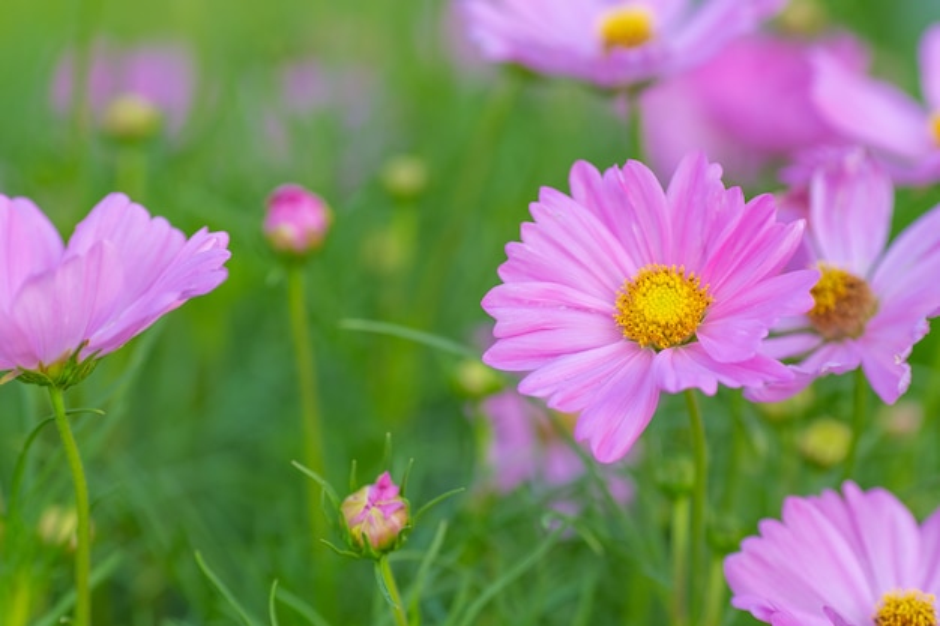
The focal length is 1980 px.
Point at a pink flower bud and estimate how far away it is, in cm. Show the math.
Pixel: (376, 515)
Edge pixels: (367, 553), (386, 472)
Size in pixels = sqrt((386 - 367)**2 + (553 - 472)**2) = 83 px
Real size ~ 1.6 cm
Depth = focal length * real size / size in pixels = 1980 * 1.6 / 83 = 38.2 cm
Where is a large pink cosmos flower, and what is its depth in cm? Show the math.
Pixel: (641, 296)
Edge pixels: (485, 359), (801, 230)
Size in pixels = sqrt((801 - 485)**2 + (359 - 230)**2) = 341 px
Real size ~ 6.6 cm
Depth = focal length * real size / size in pixels = 1980 * 6.6 / 341 = 38.3 cm
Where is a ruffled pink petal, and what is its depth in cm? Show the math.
Pixel: (168, 288)
Edge pixels: (89, 350), (227, 240)
Size in pixels = sqrt((227 - 89)**2 + (350 - 240)**2) = 176 px
Real size ~ 3.3 cm
Depth = focal length * real size / size in pixels = 1980 * 3.3 / 176 = 37.1 cm
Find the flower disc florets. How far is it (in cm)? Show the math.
Pixel: (661, 306)
Edge pixels: (617, 322), (708, 290)
Size in pixels = sqrt((708 - 617)**2 + (322 - 290)**2) = 96 px
Real size ~ 1.9 cm
Depth = focal length * real size / size in pixels = 1980 * 1.9 / 96 = 39.2 cm
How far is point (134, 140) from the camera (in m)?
0.600
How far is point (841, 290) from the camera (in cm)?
42.6
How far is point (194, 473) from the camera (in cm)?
60.4
